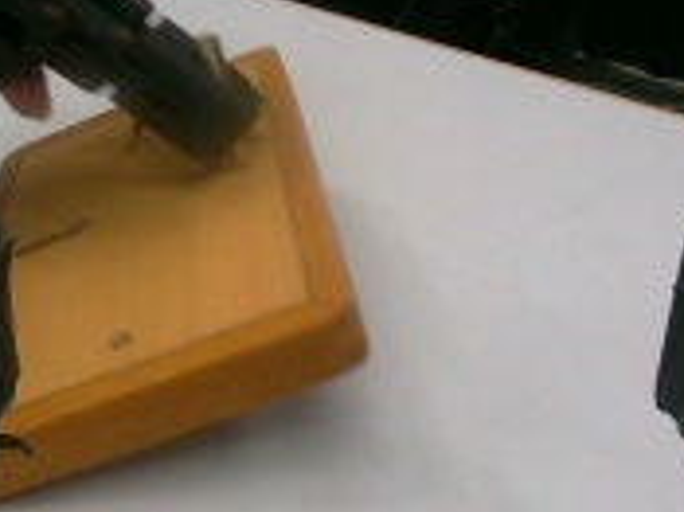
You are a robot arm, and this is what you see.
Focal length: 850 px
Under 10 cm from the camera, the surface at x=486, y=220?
no
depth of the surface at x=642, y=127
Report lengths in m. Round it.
about 0.46 m
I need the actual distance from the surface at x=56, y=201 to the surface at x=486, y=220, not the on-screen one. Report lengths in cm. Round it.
about 17 cm
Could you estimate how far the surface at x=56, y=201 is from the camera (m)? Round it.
about 0.30 m
